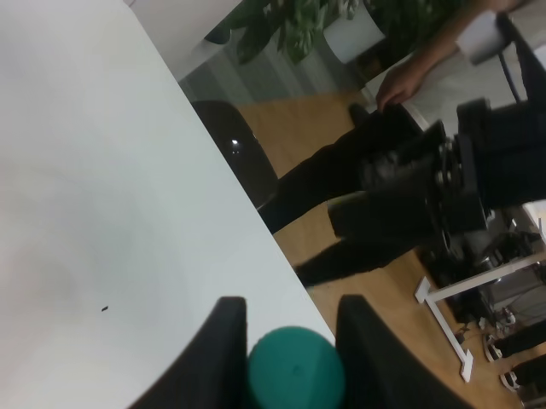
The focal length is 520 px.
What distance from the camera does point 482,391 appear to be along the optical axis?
341.6cm

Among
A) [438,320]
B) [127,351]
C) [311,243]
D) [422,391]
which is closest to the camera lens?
[422,391]

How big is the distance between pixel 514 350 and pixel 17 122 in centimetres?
412.5

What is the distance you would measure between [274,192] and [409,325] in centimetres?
196.9

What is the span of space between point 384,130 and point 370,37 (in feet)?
8.50

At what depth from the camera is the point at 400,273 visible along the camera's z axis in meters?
3.16

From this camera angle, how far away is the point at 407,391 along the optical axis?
8.2cm

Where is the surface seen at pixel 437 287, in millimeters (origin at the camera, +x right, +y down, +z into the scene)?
(1157, 578, 3771)

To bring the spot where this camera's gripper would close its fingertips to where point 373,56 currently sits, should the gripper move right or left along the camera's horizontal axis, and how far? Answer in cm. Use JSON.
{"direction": "right", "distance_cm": 71.1}

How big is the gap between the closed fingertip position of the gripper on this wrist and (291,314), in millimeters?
546

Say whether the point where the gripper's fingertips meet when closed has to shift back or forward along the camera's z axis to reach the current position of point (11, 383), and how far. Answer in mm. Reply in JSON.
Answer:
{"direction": "forward", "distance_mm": 248}

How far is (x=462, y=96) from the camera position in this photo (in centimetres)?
111.3

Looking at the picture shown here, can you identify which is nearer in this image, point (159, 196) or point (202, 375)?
point (202, 375)

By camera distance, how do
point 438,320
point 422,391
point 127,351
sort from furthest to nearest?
point 438,320 > point 127,351 > point 422,391

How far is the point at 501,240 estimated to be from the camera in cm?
362.1

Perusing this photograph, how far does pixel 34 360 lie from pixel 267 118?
221.3 centimetres

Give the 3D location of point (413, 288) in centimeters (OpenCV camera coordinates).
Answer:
(84.1, 49.9, 321.8)

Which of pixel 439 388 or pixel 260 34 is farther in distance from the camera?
pixel 260 34

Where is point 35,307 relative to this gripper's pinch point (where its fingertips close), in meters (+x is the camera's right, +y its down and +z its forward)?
(-0.193, 0.048, 0.286)

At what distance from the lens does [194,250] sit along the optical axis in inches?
22.66

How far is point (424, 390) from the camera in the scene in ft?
0.27

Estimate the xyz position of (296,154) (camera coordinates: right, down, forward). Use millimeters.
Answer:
(95, -270, 2606)

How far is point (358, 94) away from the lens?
3.77 metres

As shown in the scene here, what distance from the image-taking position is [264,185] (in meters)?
1.21

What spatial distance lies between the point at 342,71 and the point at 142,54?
3212mm

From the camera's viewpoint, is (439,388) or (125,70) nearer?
(439,388)
